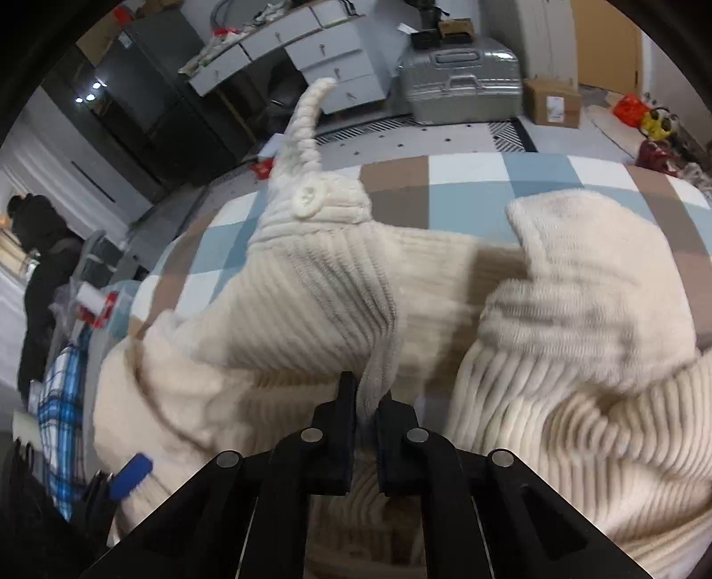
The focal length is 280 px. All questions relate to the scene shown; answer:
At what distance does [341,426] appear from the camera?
7.3 cm

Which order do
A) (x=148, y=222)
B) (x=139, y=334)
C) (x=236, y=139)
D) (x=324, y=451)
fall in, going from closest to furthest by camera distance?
(x=324, y=451) → (x=139, y=334) → (x=236, y=139) → (x=148, y=222)

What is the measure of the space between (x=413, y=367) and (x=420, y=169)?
144mm

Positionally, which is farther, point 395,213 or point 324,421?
point 395,213

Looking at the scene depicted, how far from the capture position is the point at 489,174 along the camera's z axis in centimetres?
16.1

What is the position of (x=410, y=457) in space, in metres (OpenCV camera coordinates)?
(0.014, 0.044, 0.062)

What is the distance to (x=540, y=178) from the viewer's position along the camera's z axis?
145 millimetres

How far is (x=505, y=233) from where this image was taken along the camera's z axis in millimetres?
136

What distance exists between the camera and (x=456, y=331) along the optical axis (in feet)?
0.38

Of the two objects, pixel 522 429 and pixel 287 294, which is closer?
pixel 522 429

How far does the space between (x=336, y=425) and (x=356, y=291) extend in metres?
0.05

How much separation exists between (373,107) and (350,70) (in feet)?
0.79

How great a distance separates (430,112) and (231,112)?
1.03 metres

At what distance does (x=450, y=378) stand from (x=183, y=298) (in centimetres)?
22.5

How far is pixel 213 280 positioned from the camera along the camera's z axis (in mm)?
210

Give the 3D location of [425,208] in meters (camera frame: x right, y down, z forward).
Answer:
(0.044, -0.052, 0.166)

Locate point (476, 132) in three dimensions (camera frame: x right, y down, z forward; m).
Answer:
(0.398, -0.534, 0.752)

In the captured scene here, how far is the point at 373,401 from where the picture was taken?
0.09m

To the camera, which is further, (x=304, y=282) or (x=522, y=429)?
(x=304, y=282)

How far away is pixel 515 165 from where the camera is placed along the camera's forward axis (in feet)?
0.52

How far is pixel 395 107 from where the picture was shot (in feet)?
3.28

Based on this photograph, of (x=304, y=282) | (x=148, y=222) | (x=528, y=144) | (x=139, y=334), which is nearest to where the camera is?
(x=304, y=282)

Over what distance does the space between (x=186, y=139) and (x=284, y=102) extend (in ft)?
2.02
